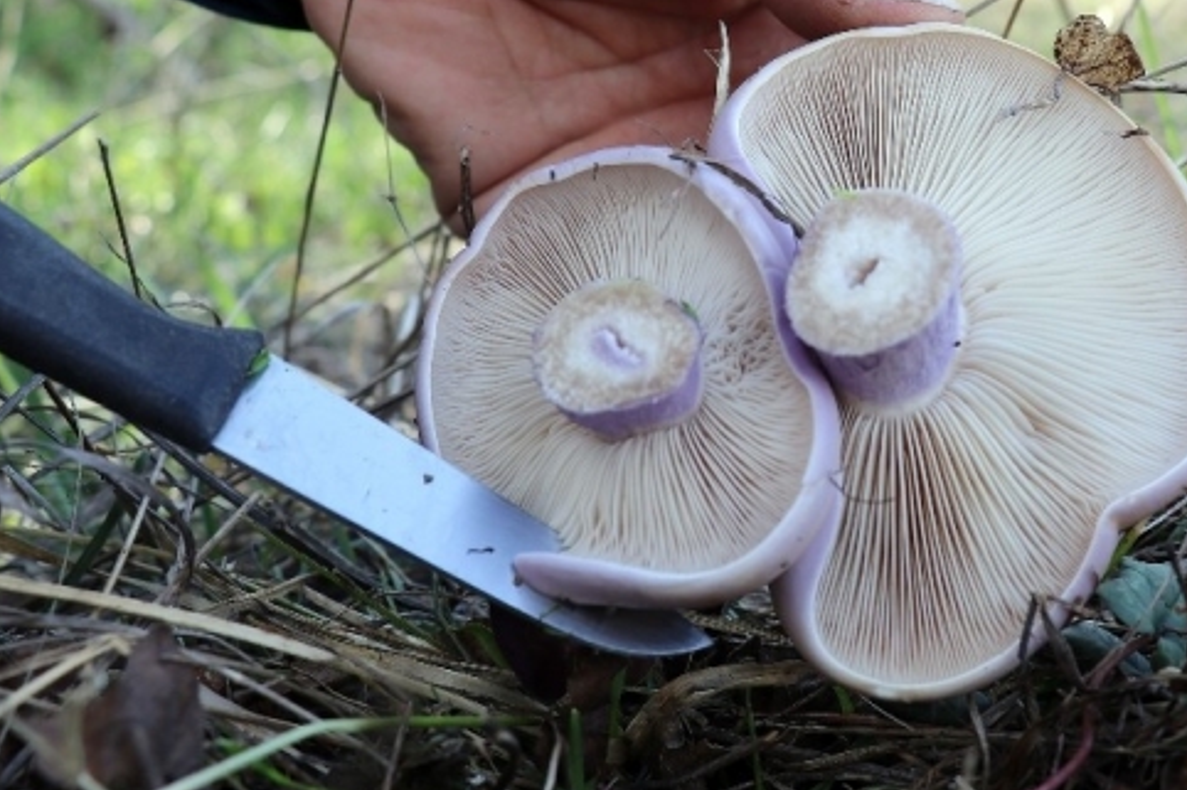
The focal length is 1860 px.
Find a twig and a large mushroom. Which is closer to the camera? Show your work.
Twig: at (328, 109), depth ≈ 37.4 cm
Large mushroom: at (976, 340), depth ≈ 31.3 cm
Depths: 31.3 < 37.4
Closer: large mushroom
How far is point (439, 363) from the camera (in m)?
0.320
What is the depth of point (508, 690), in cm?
31.4
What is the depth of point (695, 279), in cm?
30.9
